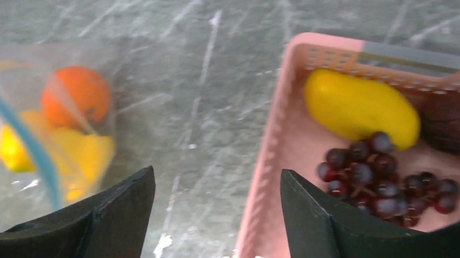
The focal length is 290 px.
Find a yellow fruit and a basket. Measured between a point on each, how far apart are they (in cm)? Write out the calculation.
Yellow fruit: at (356, 105), depth ≈ 28.6 cm
Basket: at (421, 72), depth ≈ 27.2 cm
Gap in the image plane ≈ 6.3 cm
Depth gap = 28.6 − 27.2 = 1.4 cm
Distance = √(gap in the image plane² + depth gap²) = √(6.3² + 1.4²) = 6.5 cm
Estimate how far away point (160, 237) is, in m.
0.37
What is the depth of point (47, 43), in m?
0.42
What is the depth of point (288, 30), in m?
0.35
